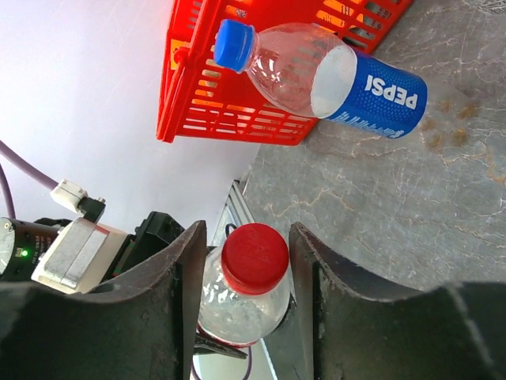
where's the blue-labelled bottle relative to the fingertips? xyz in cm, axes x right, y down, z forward (3.8, -10.0, 6.1)
